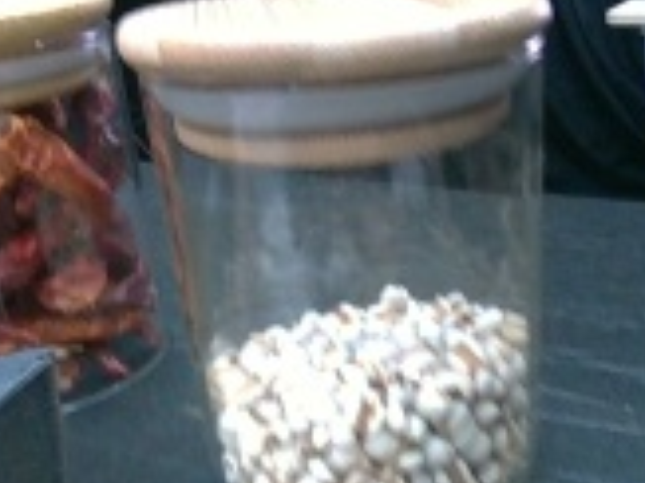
the bean jar @ x=358, y=255 camera range (cm): 12.6
the spot at pixel x=453, y=57 distance to camera (cm): 11.6
farther from lens, the spot at pixel x=215, y=168 or the spot at pixel x=128, y=354: spot at pixel x=128, y=354
the bean jar @ x=358, y=255 to the spot at pixel x=643, y=231 dist (cm): 16.9
the spot at pixel x=643, y=231 depth from viewpoint (cm): 26.5
distance camera to the spot at pixel x=77, y=374 (cm): 19.8
the spot at pixel x=112, y=144 distance to camera (cm): 19.9
the spot at pixel x=512, y=449 camera depth (cm): 14.8
